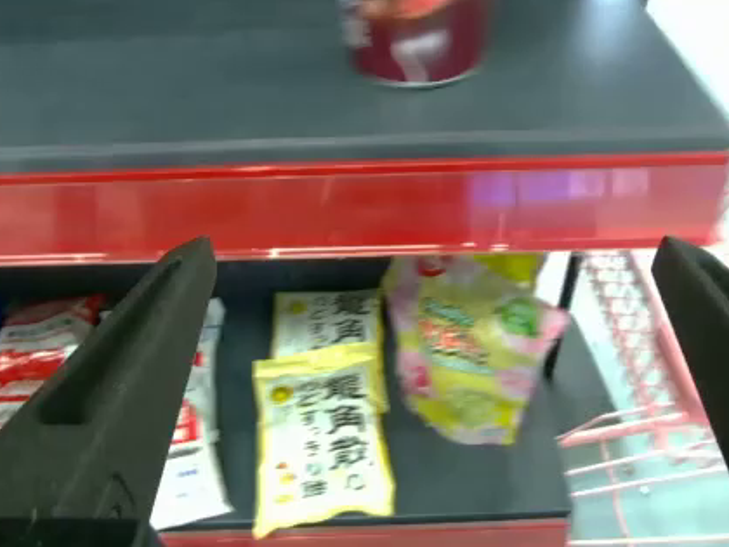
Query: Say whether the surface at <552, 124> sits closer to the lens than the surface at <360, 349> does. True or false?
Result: True.
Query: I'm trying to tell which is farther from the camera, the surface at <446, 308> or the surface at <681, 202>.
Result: The surface at <446, 308> is more distant.
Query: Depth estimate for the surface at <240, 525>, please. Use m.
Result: It's roughly 0.513 metres from the lens.
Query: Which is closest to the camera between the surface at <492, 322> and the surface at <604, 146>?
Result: It's the surface at <604, 146>.
